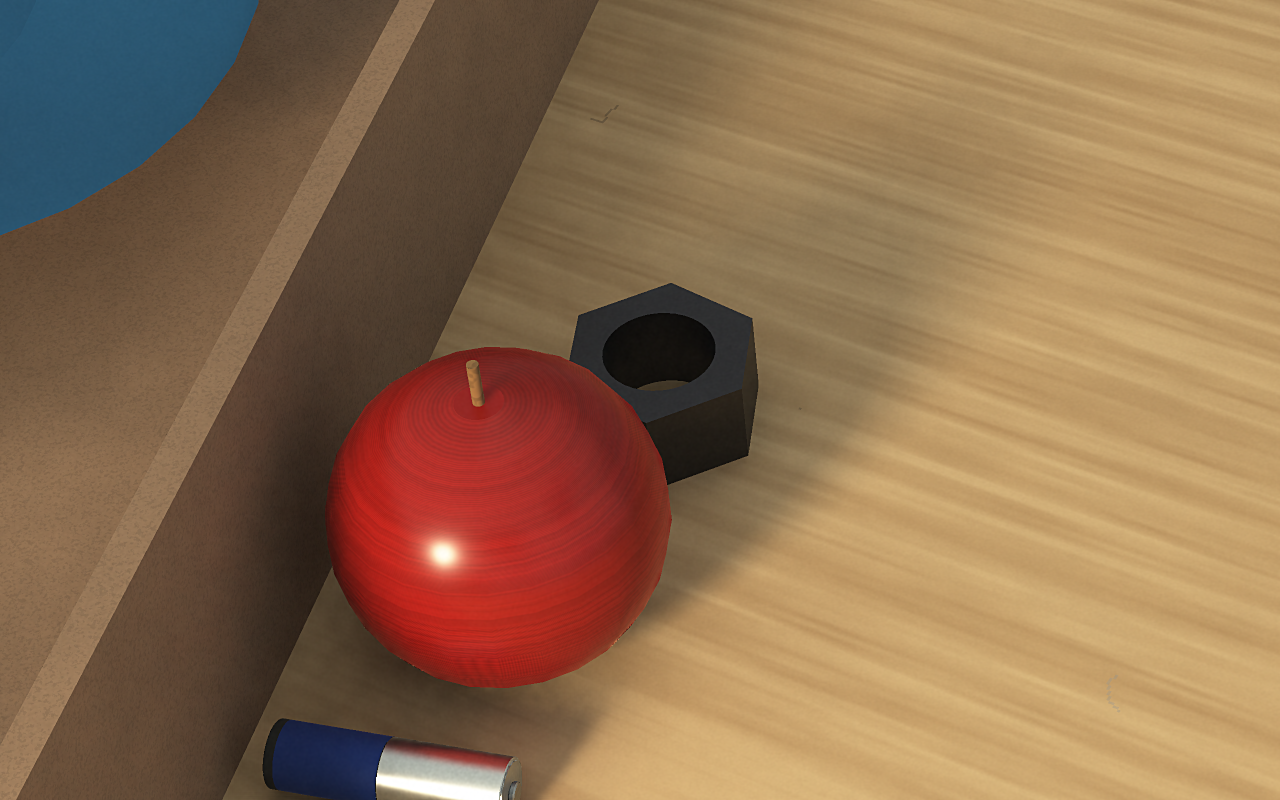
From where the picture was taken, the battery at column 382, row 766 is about 678 millimeters away.
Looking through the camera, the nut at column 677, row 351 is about 763 millimeters away.
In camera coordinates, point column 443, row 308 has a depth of 787 millimeters.
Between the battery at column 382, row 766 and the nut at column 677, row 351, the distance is 132 millimeters.
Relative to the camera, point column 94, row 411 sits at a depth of 776 millimeters.
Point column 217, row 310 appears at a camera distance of 797 millimeters.
